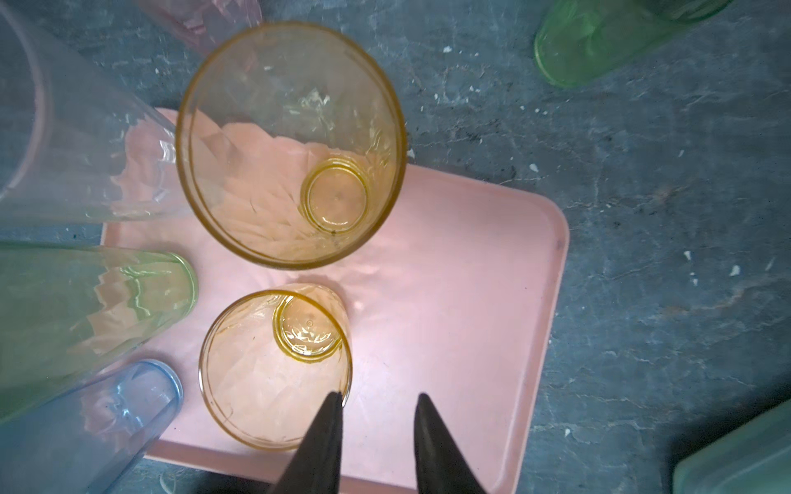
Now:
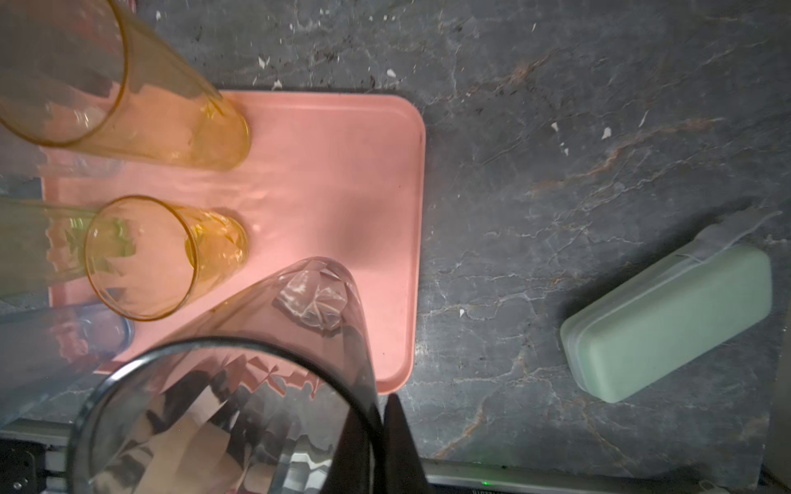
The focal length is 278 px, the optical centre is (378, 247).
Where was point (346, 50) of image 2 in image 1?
[490, 134]
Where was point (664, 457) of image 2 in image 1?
out of view
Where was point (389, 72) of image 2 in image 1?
[532, 166]
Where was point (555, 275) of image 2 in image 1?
[667, 406]
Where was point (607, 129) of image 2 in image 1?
[736, 266]
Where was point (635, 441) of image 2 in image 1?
out of view
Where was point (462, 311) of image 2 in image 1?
[568, 431]
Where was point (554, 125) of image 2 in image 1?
[687, 253]
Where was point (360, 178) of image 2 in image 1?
[485, 272]
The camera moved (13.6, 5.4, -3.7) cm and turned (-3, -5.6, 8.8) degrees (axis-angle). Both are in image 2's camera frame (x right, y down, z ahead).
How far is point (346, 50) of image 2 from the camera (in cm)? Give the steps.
Same point in image 1: (490, 134)
Lens distortion: small, but non-square pixels can throw off triangulation
Depth by eye ≈ 26.4 cm
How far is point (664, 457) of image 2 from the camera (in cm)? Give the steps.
Same point in image 1: out of view, so can't triangulate
Depth by eye ≈ 28.0 cm
